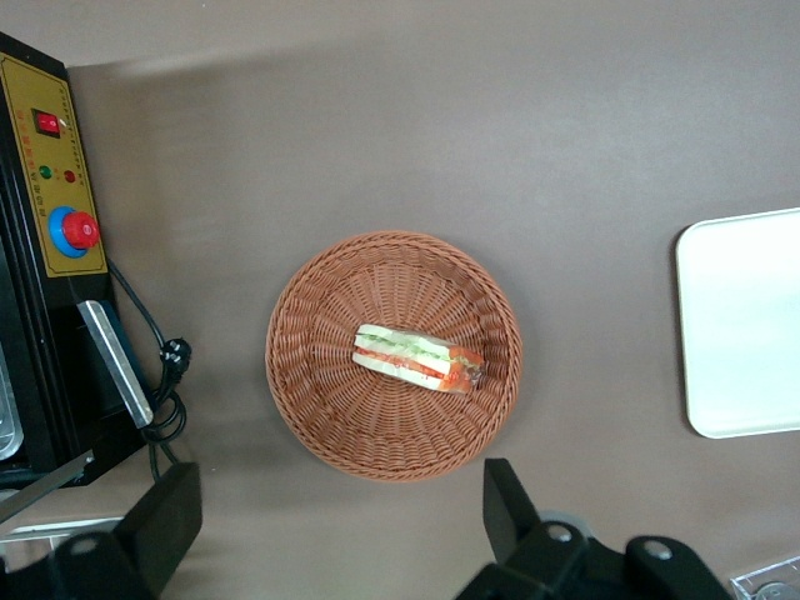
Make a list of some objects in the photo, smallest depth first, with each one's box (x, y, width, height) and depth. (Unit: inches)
- sandwich: [352, 324, 132, 70]; 19.5 in
- white tray: [676, 209, 124, 229]; 22.4 in
- brown wicker basket: [266, 231, 255, 250]; 23.9 in
- clear plastic container: [0, 518, 121, 54]; 25.8 in

